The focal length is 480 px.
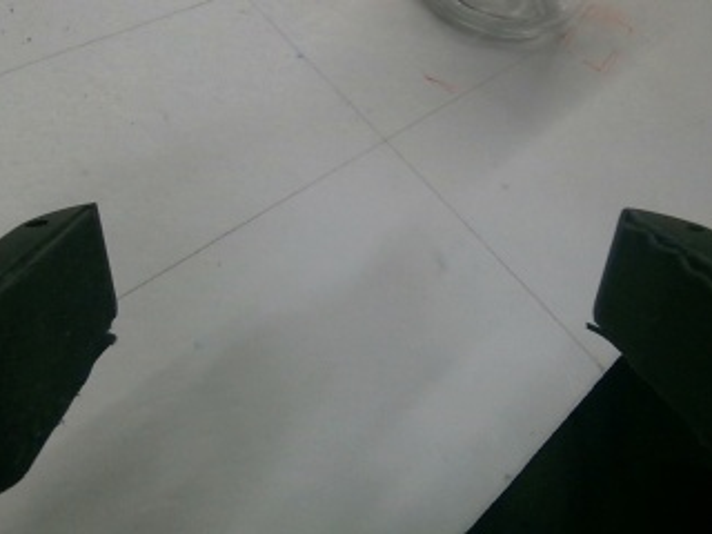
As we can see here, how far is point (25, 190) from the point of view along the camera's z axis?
13.9cm

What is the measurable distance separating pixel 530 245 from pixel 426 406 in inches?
2.79

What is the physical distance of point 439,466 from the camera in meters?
0.132

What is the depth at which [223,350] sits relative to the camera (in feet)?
0.432

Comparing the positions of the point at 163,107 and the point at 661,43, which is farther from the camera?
the point at 661,43

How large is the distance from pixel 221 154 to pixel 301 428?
0.302 ft

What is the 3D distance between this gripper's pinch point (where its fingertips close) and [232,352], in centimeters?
4.9

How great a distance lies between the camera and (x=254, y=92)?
17.5 cm

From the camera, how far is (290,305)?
0.467 feet

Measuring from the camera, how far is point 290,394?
0.430ft

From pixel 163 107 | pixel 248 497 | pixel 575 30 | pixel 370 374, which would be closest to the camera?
pixel 248 497

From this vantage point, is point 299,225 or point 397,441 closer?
point 397,441

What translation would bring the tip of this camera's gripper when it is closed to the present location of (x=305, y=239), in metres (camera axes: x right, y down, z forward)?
(-0.014, -0.004, 0.045)

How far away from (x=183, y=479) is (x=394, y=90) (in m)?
0.154

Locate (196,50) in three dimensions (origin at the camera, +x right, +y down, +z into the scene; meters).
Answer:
(-0.060, -0.082, 0.178)

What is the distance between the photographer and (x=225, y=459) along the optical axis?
0.394 feet

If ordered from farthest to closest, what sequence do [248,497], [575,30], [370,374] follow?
1. [575,30]
2. [370,374]
3. [248,497]

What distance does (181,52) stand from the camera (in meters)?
0.175

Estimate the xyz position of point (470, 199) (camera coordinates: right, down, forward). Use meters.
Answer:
(0.041, -0.024, 0.176)

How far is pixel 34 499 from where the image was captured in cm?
10.7

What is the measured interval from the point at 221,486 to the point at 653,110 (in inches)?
9.07

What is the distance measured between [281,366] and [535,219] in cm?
10.6

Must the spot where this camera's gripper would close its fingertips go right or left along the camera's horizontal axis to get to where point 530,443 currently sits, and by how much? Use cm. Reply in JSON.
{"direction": "right", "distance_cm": 5.2}

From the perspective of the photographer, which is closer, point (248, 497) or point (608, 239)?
point (248, 497)

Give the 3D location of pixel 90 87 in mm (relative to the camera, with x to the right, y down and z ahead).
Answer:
(-92, -62, 160)

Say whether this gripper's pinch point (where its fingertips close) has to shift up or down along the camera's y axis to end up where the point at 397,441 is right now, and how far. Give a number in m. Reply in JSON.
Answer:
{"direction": "down", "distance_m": 0.052}

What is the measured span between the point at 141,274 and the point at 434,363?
0.294ft
